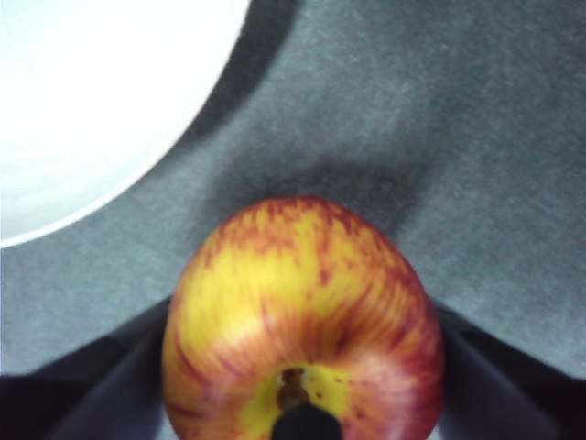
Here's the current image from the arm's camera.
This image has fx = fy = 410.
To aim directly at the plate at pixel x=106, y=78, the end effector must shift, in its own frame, up.
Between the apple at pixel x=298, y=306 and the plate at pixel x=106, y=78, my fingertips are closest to the apple.
